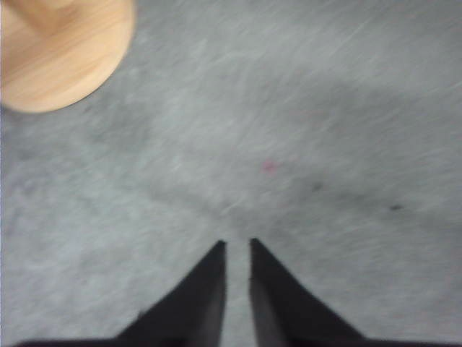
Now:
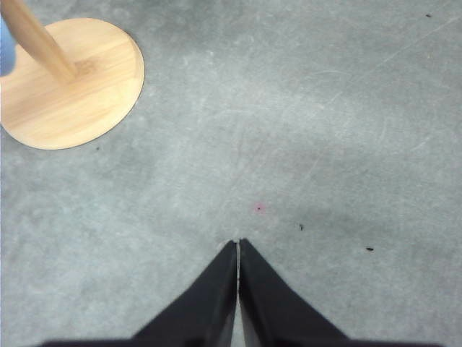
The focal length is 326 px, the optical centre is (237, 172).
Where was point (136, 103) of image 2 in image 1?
[127, 52]
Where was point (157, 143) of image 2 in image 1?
[151, 99]
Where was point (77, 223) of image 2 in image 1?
[72, 191]
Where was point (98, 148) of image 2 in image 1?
[89, 108]
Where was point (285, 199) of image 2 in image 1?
[299, 155]
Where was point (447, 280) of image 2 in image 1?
out of view
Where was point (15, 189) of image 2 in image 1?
[5, 158]
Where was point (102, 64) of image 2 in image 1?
[86, 9]
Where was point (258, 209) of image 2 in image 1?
[268, 168]
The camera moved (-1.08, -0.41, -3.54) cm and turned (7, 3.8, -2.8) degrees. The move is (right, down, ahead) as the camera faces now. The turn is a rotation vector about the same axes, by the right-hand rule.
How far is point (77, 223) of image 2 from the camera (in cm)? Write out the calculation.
In image 1: (72, 191)
Lens distortion: small
With the camera's turn undone = (72, 191) rotated by (-7, -3.8, 2.8) degrees = (40, 224)
Disparity in x = 40 - 77 = -37 px
Pixels from centre = 40 - 237 = -197 px
Depth = (focal length * move right - pixels from centre * move ahead) / disparity = (326 * (-1.08) - (-197) * (-3.54)) / (-37) = (-352.08 - 697.38) / (-37) = -1049.46 / (-37) = 28.4 cm
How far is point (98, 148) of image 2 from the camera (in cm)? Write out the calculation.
In image 1: (89, 108)
Lens distortion: small
With the camera's turn undone = (89, 108) rotated by (-7, -3.8, 2.8) degrees = (67, 139)
Disparity in x = 67 - 98 = -31 px
Pixels from centre = 67 - 237 = -170 px
Depth = (focal length * move right - pixels from centre * move ahead) / disparity = (326 * (-1.08) - (-170) * (-3.54)) / (-31) = (-352.08 - 601.8) / (-31) = -953.88 / (-31) = 30.8 cm
